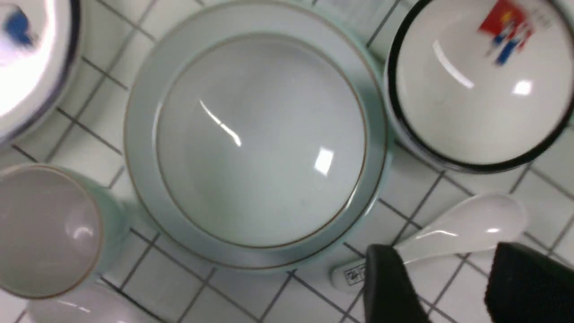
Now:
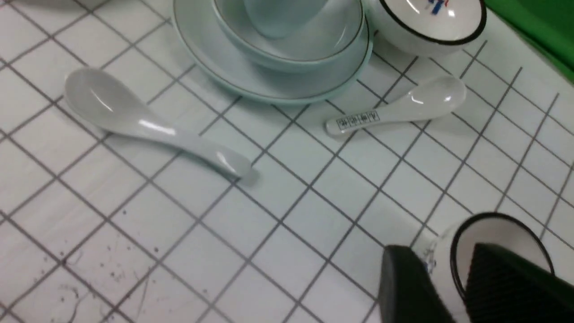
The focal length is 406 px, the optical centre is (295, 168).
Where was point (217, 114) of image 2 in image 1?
[201, 282]
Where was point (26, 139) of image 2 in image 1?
out of view
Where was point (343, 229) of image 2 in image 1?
out of view
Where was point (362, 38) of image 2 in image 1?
[375, 150]
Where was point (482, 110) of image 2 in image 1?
[560, 210]
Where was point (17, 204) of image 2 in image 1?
out of view
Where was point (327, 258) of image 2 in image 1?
out of view
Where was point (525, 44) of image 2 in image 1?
out of view
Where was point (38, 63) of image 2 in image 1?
hidden
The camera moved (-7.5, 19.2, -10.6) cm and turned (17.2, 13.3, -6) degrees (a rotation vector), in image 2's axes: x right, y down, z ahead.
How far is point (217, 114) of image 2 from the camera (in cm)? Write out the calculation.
In image 1: (201, 282)
Lens distortion: small
With the camera's turn undone = (201, 282) rotated by (-17.2, -13.3, 6) degrees = (47, 431)
Shift in y = 431 - 114 = 317 px
Pixels from centre = 431 - 168 = 263 px
Depth = (focal length * move down - pixels from centre * move ahead) / shift = (406 * 19.2 - 263 * (-10.6)) / 317 = (7795.2 - (-2787.8)) / 317 = 10583 / 317 = 33.4 cm
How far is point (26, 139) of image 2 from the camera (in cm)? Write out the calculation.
In image 1: out of view, so can't triangulate
Estimated depth: about 29.1 cm
